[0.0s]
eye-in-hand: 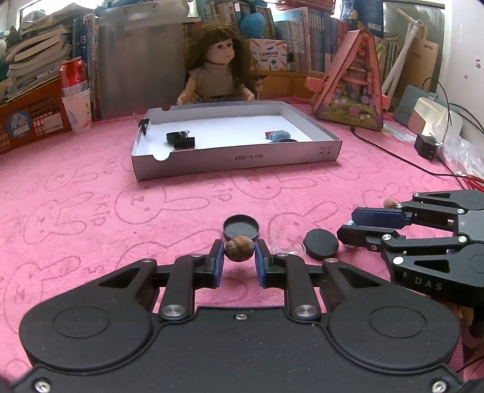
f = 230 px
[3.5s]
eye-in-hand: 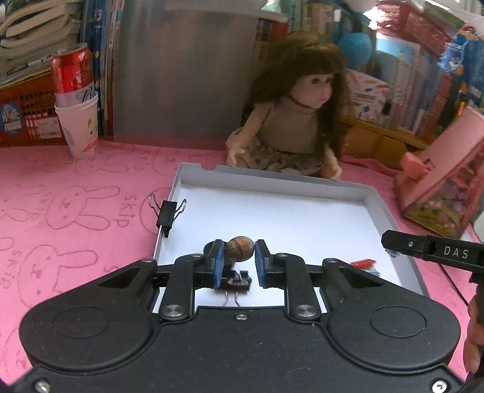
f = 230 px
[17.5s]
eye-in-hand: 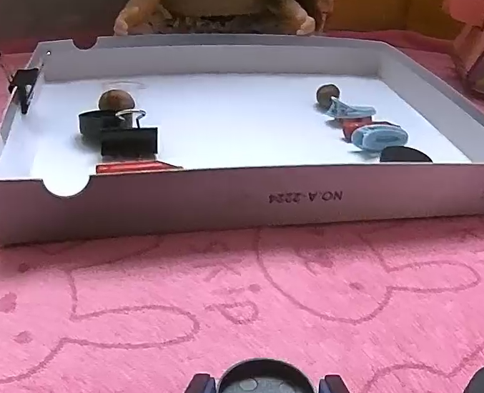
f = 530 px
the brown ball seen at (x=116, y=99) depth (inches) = 13.4
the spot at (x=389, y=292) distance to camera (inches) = 9.0
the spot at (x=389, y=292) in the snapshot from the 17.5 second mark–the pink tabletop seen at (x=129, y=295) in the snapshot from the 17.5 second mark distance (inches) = 4.4
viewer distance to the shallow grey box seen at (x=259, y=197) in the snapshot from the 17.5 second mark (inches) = 9.8
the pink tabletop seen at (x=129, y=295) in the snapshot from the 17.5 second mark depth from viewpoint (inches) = 8.4
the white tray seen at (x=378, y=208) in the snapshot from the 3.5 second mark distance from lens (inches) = 12.0
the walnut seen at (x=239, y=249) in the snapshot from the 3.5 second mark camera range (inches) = 5.9
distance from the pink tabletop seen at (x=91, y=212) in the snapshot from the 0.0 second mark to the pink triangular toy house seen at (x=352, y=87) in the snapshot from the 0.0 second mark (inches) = 22.5
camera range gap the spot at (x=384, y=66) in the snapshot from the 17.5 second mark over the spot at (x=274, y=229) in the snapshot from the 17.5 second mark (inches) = 8.0
